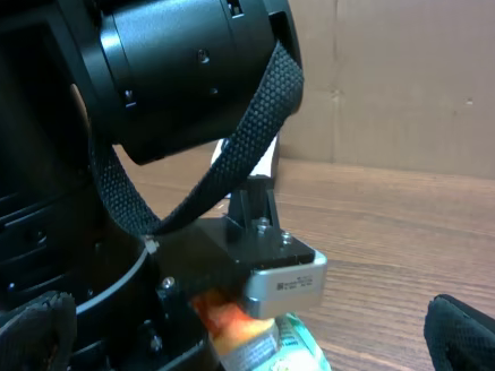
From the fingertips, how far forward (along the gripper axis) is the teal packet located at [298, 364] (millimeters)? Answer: 42 millimeters.
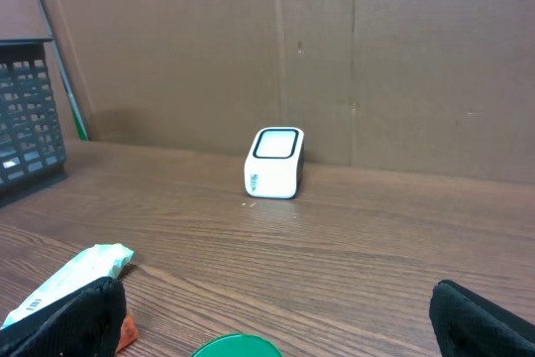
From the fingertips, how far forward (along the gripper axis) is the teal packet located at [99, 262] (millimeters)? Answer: 224 millimeters.
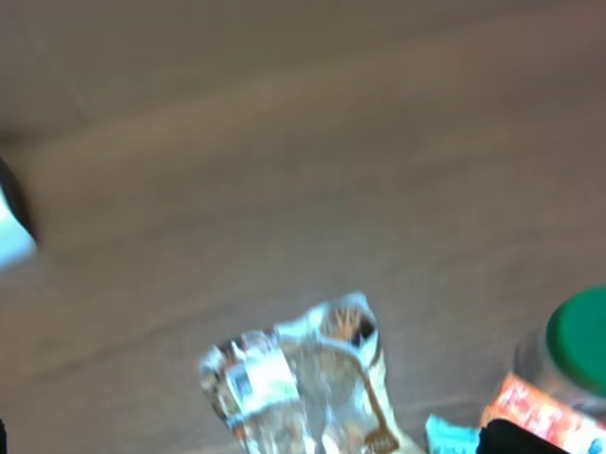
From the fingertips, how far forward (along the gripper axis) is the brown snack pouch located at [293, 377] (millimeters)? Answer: 224 millimeters.
